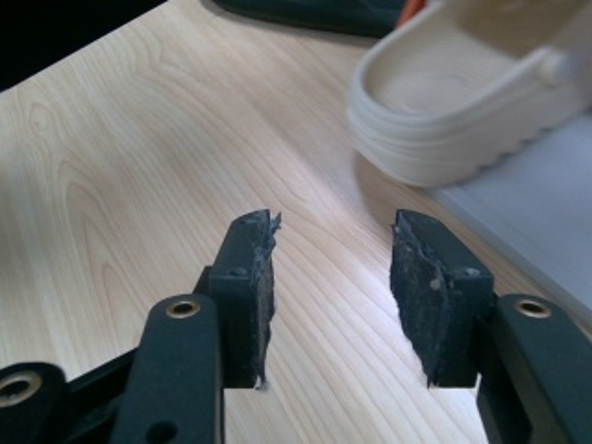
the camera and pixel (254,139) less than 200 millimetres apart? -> No.
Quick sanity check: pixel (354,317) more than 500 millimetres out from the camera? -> No.
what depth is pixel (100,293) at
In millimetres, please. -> 255
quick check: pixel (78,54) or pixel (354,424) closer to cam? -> pixel (354,424)
